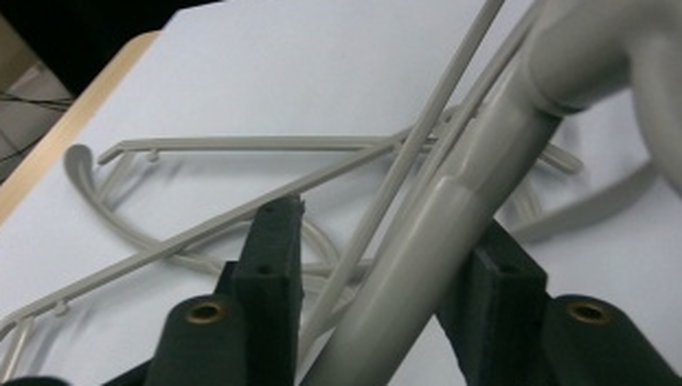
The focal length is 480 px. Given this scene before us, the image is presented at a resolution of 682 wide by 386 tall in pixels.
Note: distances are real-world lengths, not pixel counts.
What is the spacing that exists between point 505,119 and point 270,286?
4.5cm

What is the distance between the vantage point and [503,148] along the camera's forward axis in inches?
2.96

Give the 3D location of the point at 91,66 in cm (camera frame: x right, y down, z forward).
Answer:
(-72.6, -36.6, 136.2)

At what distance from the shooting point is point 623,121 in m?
0.27

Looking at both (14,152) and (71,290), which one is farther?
(14,152)

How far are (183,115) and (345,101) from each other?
0.515 ft

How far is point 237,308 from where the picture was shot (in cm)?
7.1

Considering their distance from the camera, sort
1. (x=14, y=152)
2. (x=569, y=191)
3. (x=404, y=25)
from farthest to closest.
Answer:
(x=14, y=152)
(x=404, y=25)
(x=569, y=191)

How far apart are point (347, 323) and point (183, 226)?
26.8 cm

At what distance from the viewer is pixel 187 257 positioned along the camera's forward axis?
293 millimetres

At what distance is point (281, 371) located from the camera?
0.254 ft

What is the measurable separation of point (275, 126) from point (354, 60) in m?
0.09

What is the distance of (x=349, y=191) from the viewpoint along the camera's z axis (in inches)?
11.79

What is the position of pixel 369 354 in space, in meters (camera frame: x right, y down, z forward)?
(0.005, 0.027, 0.079)

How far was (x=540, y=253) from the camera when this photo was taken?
0.761 ft

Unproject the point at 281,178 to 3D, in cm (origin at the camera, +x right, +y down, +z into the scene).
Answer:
(-4.1, -1.0, 32.8)

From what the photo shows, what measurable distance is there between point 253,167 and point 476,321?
0.28 m

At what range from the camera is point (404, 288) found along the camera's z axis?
79 millimetres

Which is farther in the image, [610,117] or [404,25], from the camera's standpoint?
[404,25]

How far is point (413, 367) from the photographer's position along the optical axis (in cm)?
21.4

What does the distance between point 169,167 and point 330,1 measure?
0.788 feet

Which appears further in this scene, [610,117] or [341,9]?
[341,9]

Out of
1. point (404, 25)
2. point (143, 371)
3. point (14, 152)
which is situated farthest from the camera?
point (14, 152)
